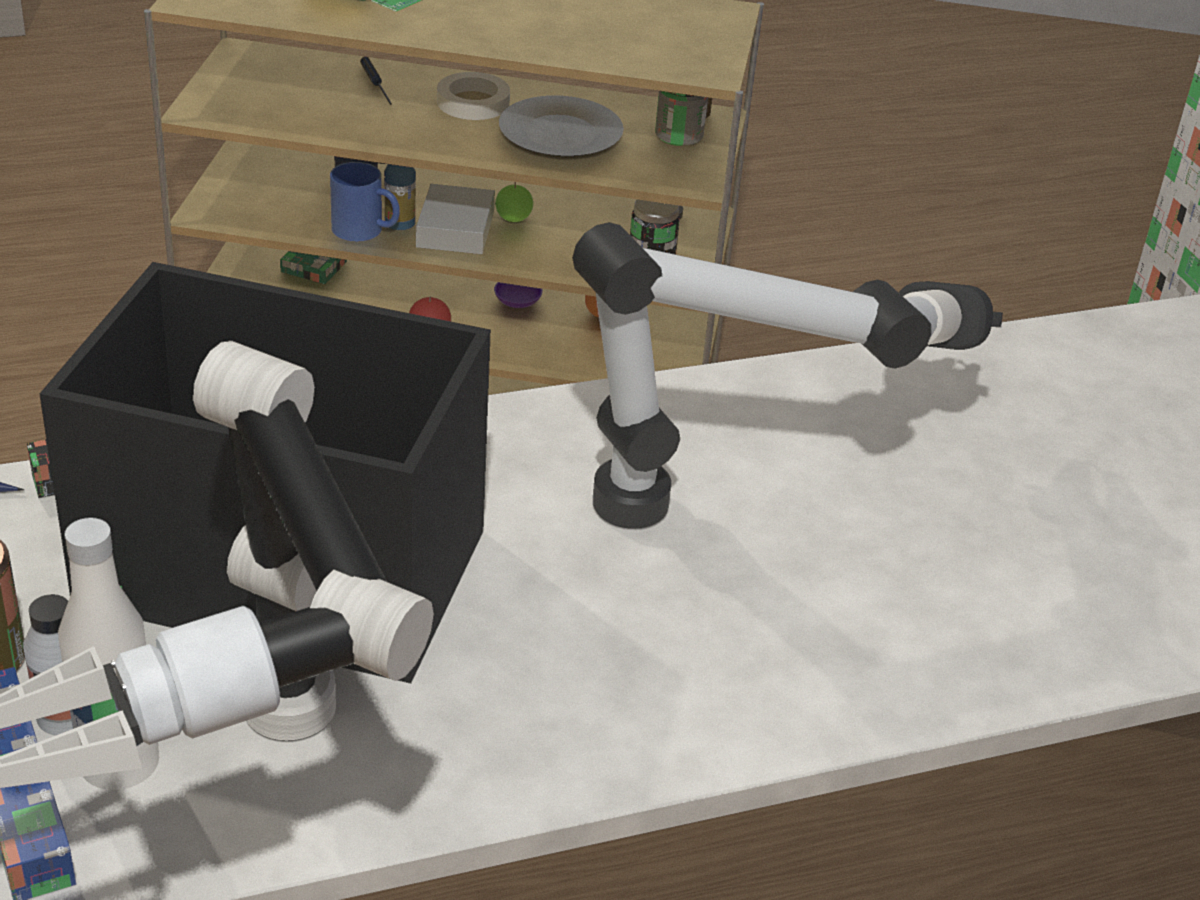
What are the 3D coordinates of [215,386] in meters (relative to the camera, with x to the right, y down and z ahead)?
(-0.257, -0.042, 1.225)

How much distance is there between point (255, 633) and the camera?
3.633 feet

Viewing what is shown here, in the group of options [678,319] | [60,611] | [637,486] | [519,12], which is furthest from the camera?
[678,319]

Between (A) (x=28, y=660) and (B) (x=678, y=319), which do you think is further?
(B) (x=678, y=319)

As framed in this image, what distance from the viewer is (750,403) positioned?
1.83 meters

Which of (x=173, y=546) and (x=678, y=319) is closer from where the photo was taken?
(x=173, y=546)

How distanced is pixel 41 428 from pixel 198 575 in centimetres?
166.5

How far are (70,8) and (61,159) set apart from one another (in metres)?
0.71

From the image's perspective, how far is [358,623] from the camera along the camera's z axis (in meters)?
1.13

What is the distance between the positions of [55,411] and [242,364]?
0.26 meters

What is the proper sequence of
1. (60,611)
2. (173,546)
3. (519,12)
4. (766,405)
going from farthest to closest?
(519,12) > (766,405) > (173,546) > (60,611)

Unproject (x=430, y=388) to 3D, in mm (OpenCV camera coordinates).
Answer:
(-143, -52, 1554)

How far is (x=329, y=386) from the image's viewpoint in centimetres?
158.0

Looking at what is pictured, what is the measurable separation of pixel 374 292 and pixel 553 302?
0.30m

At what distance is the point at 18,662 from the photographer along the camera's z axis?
1470 mm

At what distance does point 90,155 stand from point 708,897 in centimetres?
215.7

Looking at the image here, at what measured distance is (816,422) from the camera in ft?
5.94

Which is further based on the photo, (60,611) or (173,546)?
(173,546)

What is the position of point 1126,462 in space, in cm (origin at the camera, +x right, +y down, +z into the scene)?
(51.4, 1.2, 179.4)

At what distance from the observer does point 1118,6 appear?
14.931 feet

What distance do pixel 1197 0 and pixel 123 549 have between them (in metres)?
3.74

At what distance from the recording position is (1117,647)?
158.4 cm

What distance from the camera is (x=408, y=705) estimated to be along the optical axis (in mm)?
1475
